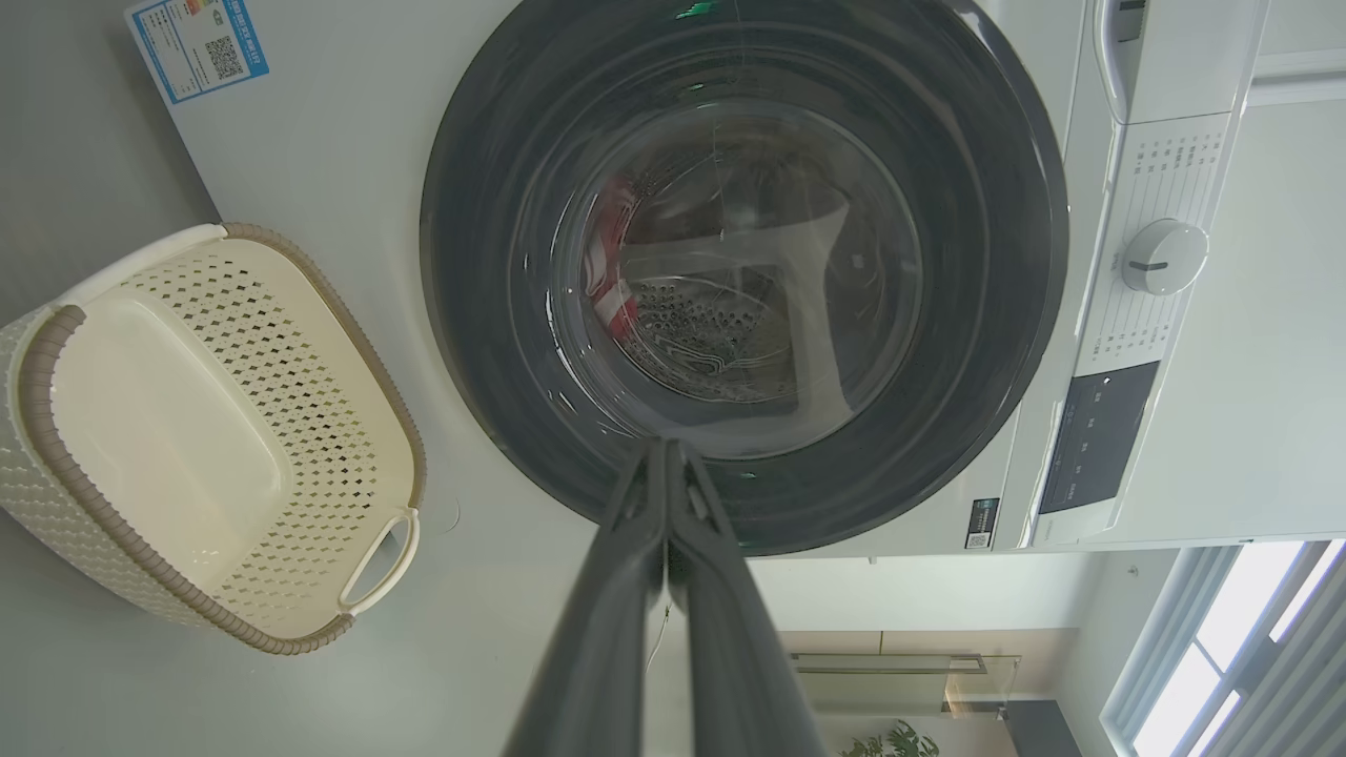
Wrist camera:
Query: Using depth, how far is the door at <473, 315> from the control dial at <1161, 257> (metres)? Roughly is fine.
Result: roughly 0.48 m
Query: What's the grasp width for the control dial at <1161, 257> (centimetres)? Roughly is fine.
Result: roughly 5 cm
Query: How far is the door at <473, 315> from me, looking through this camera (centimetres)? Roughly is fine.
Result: roughly 38 cm
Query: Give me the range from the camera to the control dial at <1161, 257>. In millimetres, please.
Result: roughly 325 mm
